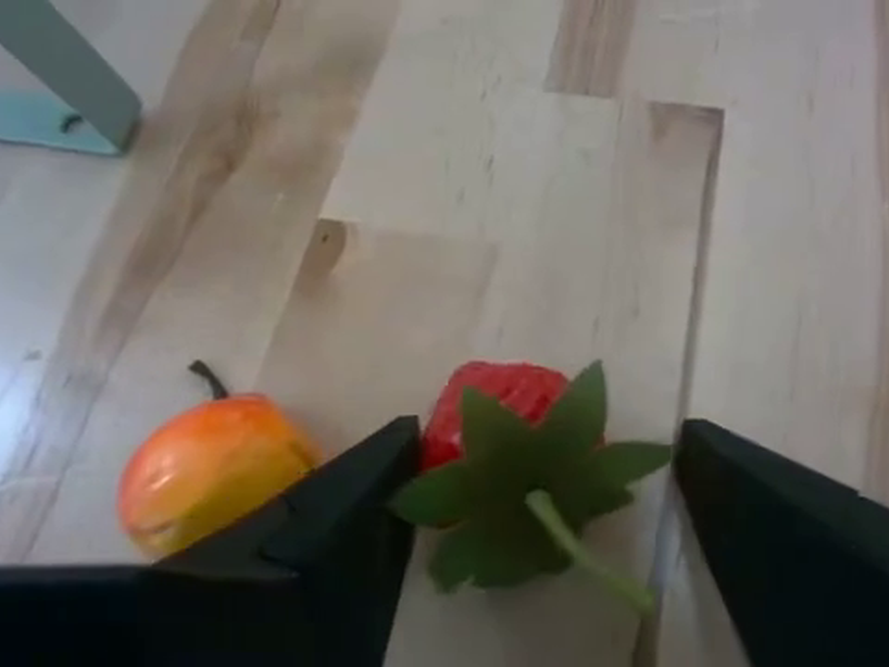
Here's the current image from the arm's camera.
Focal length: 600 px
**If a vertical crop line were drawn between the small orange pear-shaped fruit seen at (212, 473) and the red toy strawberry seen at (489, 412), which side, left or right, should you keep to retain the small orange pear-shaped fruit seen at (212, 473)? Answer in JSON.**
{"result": "left"}

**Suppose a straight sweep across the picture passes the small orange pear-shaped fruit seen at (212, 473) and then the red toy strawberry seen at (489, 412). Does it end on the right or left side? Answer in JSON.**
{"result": "right"}

